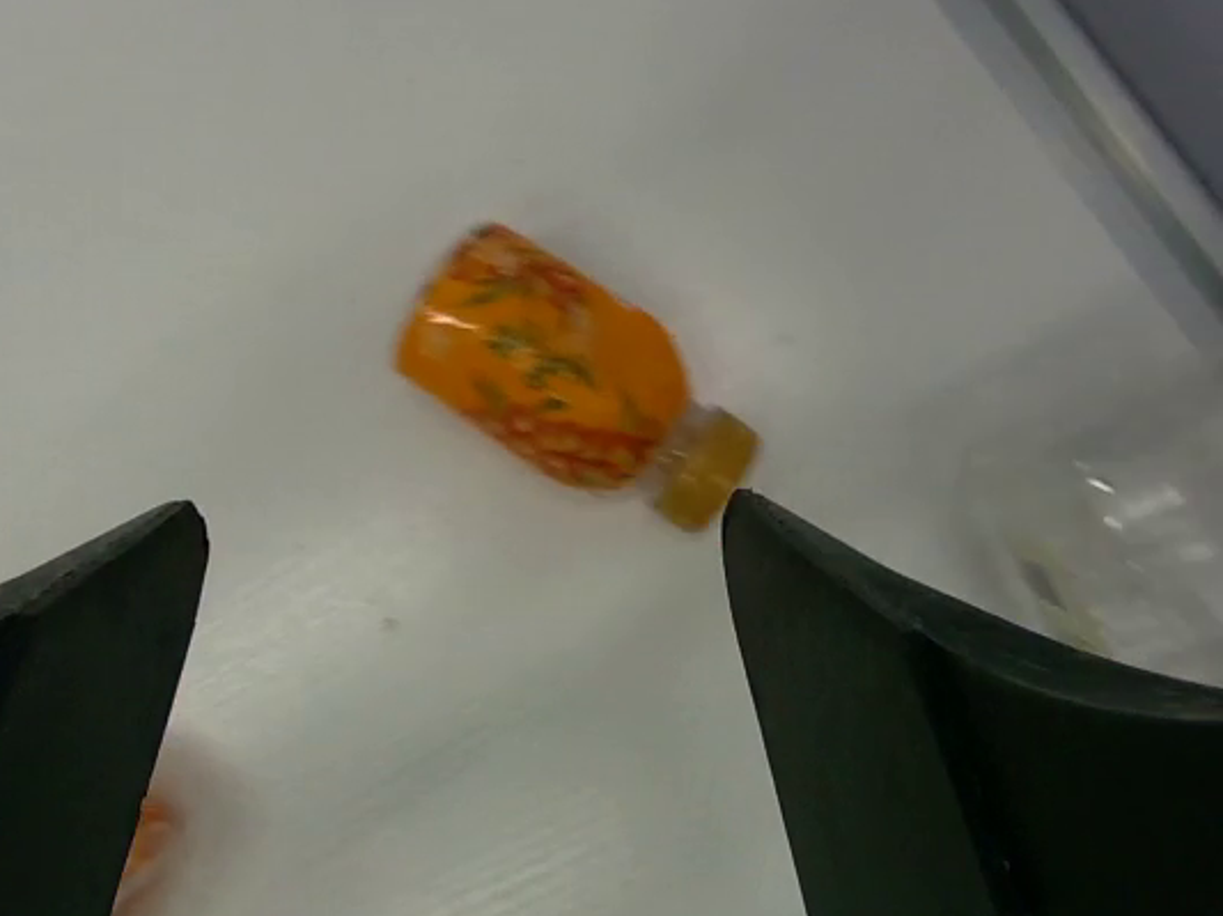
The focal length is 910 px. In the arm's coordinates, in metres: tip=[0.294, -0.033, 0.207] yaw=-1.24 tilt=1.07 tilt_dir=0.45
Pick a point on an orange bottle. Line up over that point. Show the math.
Orange bottle: at (567, 373)
Where the gripper would land: (589, 543)
Error right in the picture ≈ 0.002 m
Error up in the picture ≈ 0.049 m
Picture right, in the arm's axes = (cos(yaw), sin(yaw)) = (cos(-1.24), sin(-1.24)) = (0.325, -0.946)
Picture up, in the arm's axes = (-sin(yaw), cos(yaw)) = (0.946, 0.325)
Move = error right * picture right + error up * picture up = 0.002 * (0.325, -0.946) + 0.049 * (0.946, 0.325) = (0.047, 0.014) m
New position = tip + move = (0.294, -0.033) + (0.047, 0.014) = (0.341, -0.019) m
Length of the move = sqrt(0.047^2 + 0.014^2) = 0.049 m
Already lined up (within 0.02 m)? 0.049 >= 0.02, so no
